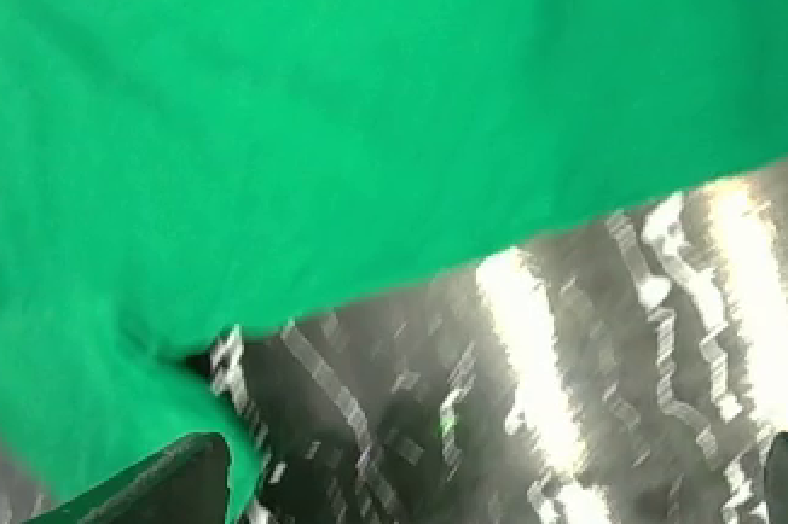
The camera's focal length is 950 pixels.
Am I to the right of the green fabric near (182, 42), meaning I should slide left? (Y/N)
Y.
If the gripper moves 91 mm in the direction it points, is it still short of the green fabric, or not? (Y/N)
Y.
